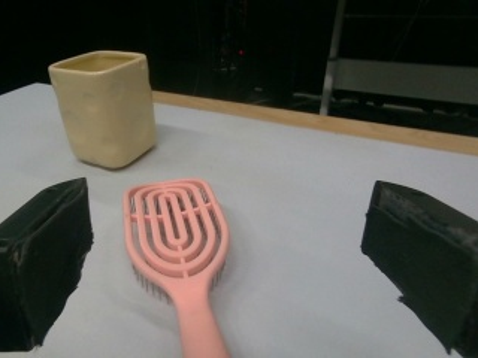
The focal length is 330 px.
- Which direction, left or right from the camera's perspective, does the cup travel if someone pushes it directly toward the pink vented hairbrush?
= right
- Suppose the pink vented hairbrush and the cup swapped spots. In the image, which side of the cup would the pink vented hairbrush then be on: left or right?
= left
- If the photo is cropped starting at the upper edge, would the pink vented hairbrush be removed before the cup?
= no
